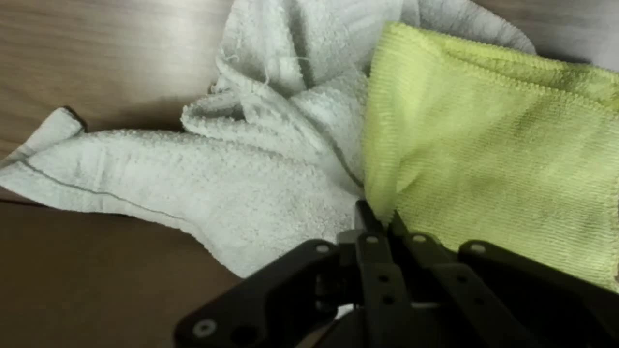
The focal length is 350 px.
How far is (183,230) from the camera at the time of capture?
0.230 meters

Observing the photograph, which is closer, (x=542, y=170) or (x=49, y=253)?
(x=542, y=170)

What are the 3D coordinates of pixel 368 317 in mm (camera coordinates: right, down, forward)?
(13, 32, 81)

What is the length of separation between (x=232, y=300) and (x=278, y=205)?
103 mm

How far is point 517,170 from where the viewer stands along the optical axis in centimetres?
17.4

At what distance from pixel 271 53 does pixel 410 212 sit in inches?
3.96

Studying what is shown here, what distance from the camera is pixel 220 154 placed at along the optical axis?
0.574 feet

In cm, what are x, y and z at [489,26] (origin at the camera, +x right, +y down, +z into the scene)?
(8.9, -7.4, 17.6)

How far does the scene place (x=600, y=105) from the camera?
0.170m

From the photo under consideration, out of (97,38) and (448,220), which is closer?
(448,220)

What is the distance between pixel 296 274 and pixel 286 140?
0.258 ft

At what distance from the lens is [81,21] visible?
0.625 feet

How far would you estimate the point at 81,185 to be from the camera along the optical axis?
20.1 centimetres

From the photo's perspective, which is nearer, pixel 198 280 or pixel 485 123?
pixel 485 123

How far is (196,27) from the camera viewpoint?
7.44 inches

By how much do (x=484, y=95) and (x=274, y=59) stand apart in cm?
10.2

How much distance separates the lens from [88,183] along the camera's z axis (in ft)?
0.661

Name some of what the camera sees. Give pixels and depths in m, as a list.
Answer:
- yellow-green cloth [503,159]: 0.175 m
- off-white cloth [232,188]: 0.191 m
